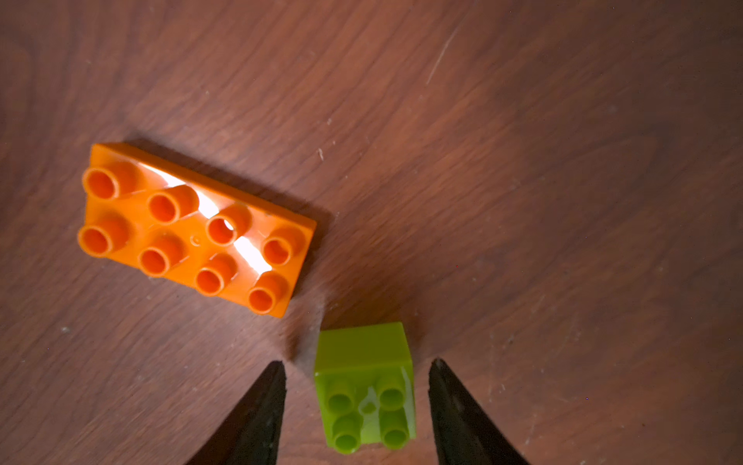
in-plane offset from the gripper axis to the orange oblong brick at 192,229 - Left by 2.1 inches, up by 2.0 inches.
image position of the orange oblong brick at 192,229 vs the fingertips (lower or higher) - Higher.
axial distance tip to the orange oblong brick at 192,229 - 0.4 inches.
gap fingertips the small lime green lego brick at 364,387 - 0.4 inches.
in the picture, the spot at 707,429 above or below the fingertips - Below.
